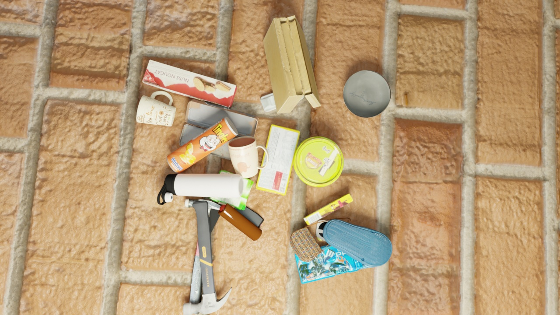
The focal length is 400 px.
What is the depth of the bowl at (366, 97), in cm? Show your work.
Edges: (342, 94), (390, 94)
Real size parallel to the image plane ≈ 14.9 cm
Size in pixels = 390 − 342 = 48 px
Distance = focal length × real size ÷ size in pixels = 400 × 14.9 ÷ 48 = 124.2 cm
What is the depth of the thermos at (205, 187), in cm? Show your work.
Edges: (160, 189), (243, 183)
Real size parallel to the image plane ≈ 23.4 cm
Size in pixels = √((243 − 160)² + (189 − 183)²) = 83 px
Distance = focal length × real size ÷ size in pixels = 400 × 23.4 ÷ 83 = 112.8 cm
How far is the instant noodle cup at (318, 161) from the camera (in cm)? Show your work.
Edges: (292, 161), (344, 161)
Real size parallel to the image plane ≈ 15.1 cm
Size in pixels = 344 − 292 = 52 px
Distance = focal length × real size ÷ size in pixels = 400 × 15.1 ÷ 52 = 116.2 cm
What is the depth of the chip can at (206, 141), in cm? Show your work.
Edges: (169, 166), (233, 124)
Real size parallel to the image plane ≈ 22.2 cm
Size in pixels = √((233 − 169)² + (166 − 124)²) = 77 px
Distance = focal length × real size ÷ size in pixels = 400 × 22.2 ÷ 77 = 115.3 cm
